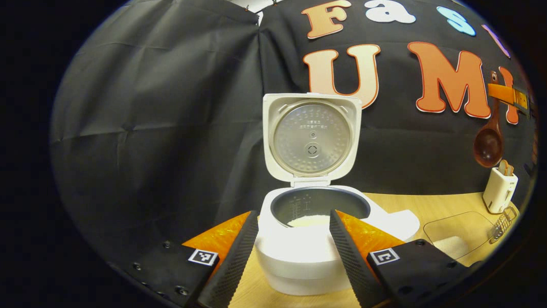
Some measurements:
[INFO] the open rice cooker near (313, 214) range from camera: 16.9 in
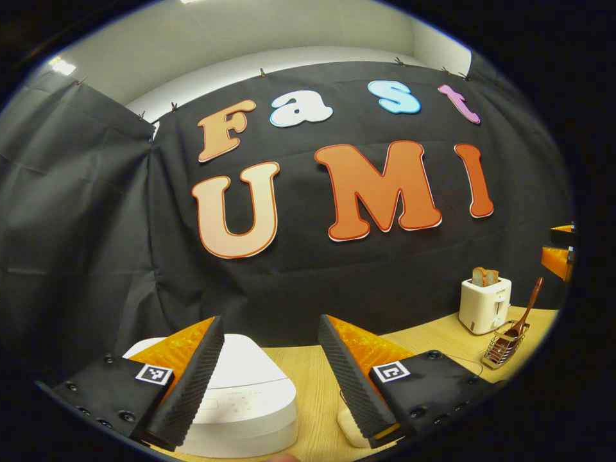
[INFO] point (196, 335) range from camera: 3.9 in
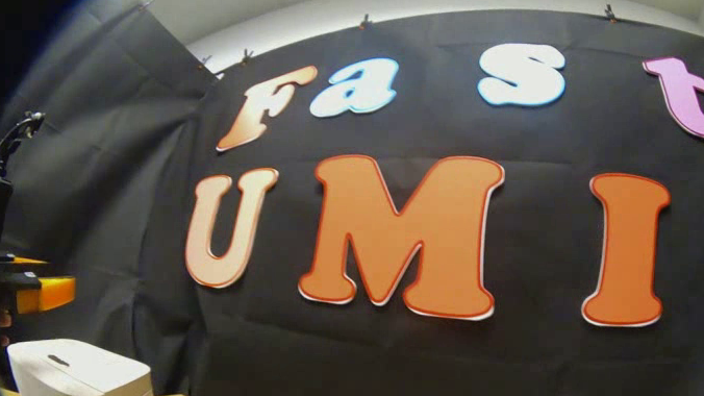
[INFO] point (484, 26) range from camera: 31.8 in
